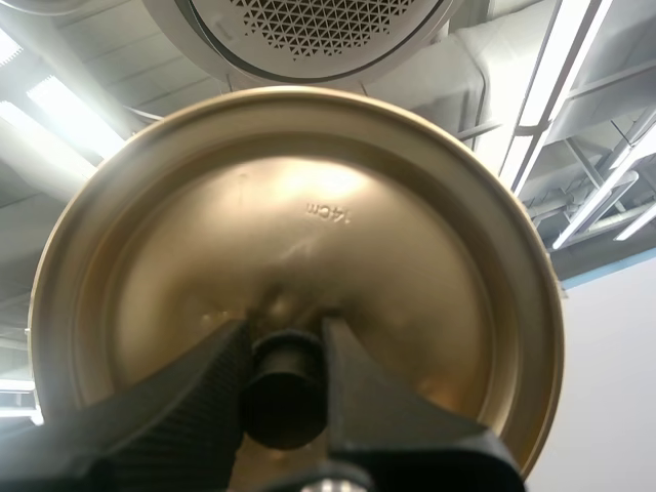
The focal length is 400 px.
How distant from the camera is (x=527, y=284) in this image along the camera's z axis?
0.127m

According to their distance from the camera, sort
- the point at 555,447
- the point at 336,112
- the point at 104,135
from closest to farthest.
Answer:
the point at 336,112, the point at 555,447, the point at 104,135

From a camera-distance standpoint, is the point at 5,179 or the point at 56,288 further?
the point at 5,179

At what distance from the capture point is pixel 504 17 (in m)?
1.787

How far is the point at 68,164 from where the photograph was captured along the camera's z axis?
1.767m

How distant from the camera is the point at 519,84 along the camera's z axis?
1.860m

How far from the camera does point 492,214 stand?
0.125 meters

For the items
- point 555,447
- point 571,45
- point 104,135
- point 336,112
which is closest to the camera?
point 336,112

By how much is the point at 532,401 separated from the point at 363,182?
9.1cm

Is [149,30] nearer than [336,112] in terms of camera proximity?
No

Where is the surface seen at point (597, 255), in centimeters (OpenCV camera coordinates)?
(250.8, 10.3, 378.5)

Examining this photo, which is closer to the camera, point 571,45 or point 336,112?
point 336,112

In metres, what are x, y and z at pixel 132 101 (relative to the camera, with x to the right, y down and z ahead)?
(-1.059, -0.748, 2.067)

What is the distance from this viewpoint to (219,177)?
0.132m

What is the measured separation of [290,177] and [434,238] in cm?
5.1

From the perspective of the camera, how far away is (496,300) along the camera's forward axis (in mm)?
132

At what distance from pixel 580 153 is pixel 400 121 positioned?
326.7 centimetres

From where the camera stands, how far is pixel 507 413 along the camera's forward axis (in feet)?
0.435

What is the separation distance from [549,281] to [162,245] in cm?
12.7

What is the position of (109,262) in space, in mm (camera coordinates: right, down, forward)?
(-76, 6, 133)

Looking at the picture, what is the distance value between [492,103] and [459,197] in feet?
6.662

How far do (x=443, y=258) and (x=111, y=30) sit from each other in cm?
211.7

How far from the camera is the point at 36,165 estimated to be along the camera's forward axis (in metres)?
1.742
